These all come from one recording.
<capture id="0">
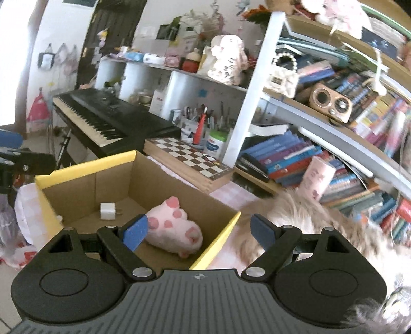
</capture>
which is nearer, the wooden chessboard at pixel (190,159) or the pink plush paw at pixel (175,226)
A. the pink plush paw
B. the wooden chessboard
A
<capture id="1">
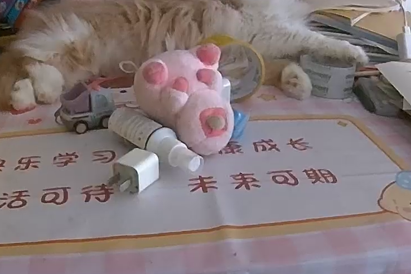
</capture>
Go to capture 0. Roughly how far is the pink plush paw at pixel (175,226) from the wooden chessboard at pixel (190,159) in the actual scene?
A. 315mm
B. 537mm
A
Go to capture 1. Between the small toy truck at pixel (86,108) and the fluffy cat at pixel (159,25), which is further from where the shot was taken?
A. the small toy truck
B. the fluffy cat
B
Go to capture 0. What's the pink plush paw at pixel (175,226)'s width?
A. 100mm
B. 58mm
A
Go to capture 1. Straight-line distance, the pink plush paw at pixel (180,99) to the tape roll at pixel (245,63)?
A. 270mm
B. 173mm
B
